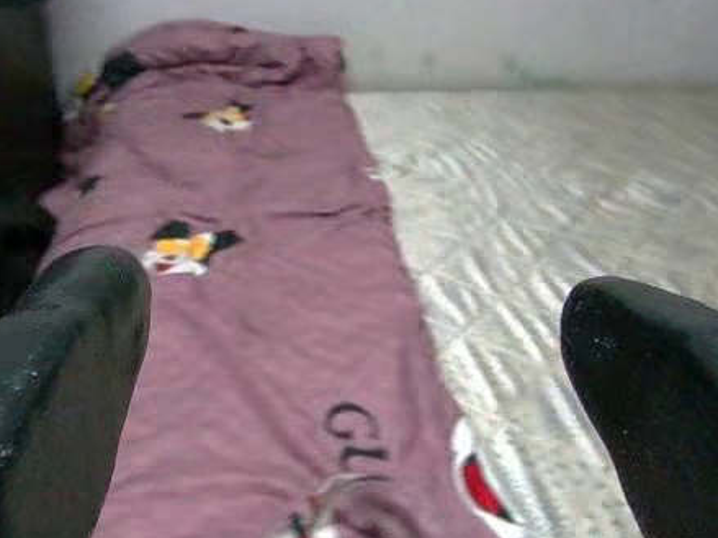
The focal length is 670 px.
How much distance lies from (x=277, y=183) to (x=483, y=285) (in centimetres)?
33.1

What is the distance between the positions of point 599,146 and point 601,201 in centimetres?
24.5

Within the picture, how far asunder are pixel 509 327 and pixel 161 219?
17.54 inches

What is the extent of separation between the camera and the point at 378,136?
1196mm

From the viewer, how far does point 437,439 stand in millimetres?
540

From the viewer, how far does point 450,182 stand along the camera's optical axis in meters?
1.041

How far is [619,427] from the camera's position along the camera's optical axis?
92mm

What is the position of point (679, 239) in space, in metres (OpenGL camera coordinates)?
(0.429, 0.040, -0.920)

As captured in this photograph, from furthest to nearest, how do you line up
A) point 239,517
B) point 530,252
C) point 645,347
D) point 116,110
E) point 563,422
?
point 116,110
point 530,252
point 563,422
point 239,517
point 645,347

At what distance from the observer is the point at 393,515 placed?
0.403 meters

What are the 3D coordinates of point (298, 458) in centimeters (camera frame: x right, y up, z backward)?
(-4.7, -14.6, -51.6)

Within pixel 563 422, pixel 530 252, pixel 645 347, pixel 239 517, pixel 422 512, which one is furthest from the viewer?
pixel 530 252

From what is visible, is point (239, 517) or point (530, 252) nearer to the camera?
point (239, 517)

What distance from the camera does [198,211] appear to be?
0.857 meters

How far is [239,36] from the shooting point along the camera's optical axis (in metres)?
1.273

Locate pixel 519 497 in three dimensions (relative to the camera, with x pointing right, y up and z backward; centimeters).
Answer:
(12.4, -17.9, -53.3)

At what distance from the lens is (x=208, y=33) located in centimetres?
126.1

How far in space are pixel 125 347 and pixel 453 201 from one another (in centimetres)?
91.5

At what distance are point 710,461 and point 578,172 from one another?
1.090 meters

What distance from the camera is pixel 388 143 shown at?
3.854 feet

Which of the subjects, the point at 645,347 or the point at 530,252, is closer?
the point at 645,347

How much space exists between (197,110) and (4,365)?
116.3cm
